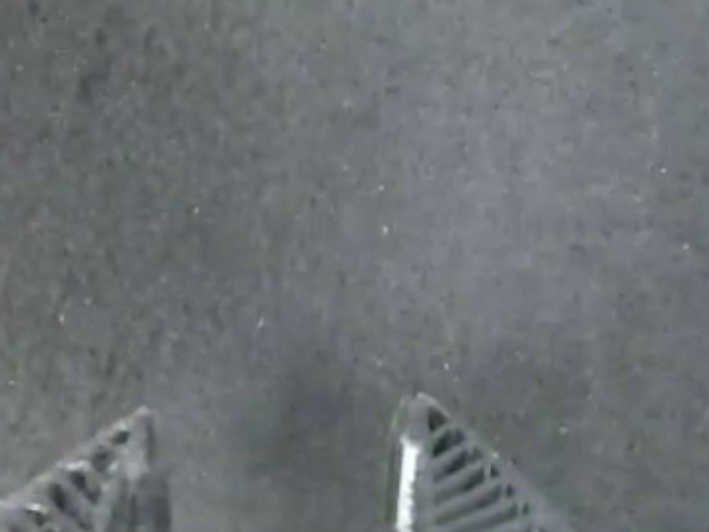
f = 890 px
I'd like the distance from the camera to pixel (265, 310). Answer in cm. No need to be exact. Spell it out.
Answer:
sixteen centimetres
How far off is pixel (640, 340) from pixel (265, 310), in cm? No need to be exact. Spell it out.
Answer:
seven centimetres
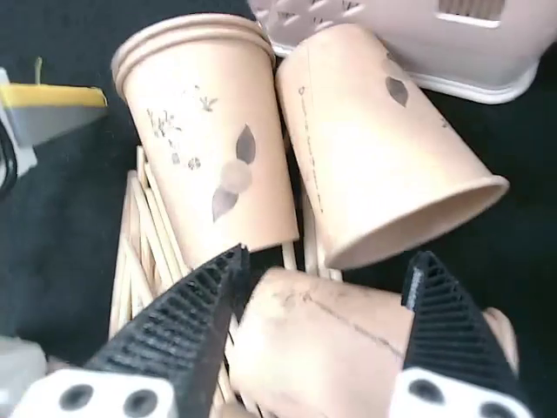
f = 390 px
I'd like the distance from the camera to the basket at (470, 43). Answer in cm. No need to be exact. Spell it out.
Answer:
sixteen centimetres
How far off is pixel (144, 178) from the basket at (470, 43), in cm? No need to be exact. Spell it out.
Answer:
eighteen centimetres
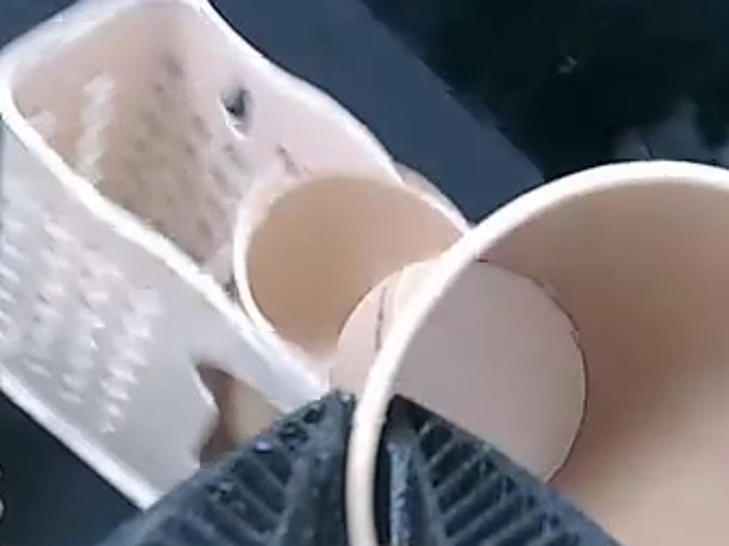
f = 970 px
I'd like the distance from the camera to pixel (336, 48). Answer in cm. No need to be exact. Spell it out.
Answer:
fifty centimetres
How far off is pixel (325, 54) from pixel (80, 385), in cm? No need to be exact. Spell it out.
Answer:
twenty-three centimetres
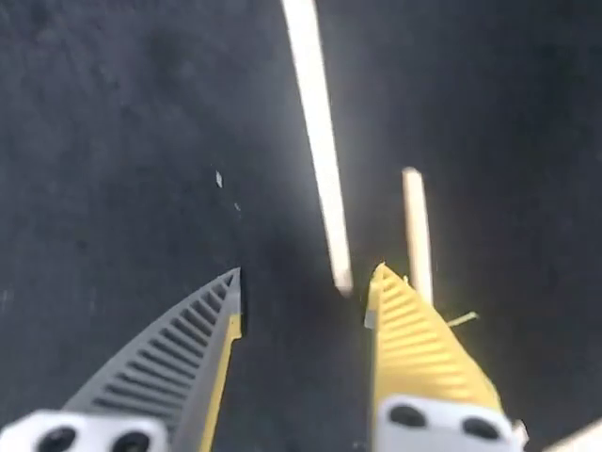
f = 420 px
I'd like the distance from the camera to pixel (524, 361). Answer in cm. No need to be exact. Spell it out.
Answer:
eighteen centimetres
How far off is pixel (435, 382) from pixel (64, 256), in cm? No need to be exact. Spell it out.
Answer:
twelve centimetres
